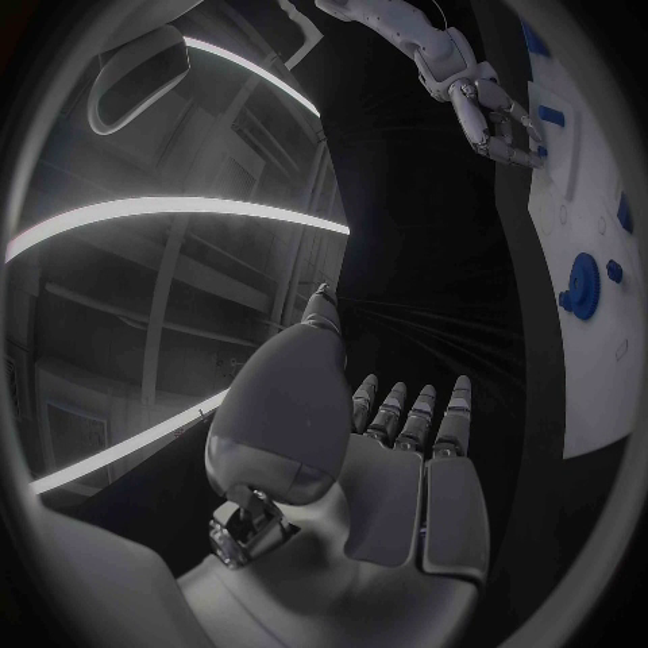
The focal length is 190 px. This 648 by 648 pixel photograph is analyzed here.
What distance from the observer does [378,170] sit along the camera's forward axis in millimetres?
1138

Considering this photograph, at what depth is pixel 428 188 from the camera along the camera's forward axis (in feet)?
3.164

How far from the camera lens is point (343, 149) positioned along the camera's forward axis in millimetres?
1199

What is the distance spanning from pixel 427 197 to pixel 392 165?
296 mm

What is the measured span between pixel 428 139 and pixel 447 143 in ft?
0.374

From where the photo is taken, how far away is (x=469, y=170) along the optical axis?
2.329ft

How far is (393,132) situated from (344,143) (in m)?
0.422

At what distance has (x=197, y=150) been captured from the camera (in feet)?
4.936

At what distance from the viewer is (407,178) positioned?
103.3 centimetres

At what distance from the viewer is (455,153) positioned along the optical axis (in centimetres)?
70.8

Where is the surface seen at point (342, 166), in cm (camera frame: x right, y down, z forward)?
(12.7, -105.6, 132.5)

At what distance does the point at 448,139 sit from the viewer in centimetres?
68.7

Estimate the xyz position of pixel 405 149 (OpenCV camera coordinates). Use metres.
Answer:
(0.493, -0.885, 0.900)

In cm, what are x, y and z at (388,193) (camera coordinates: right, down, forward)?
(45.8, -79.0, 121.2)

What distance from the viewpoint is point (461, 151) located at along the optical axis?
0.681 metres

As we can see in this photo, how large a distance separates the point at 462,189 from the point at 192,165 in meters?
2.587
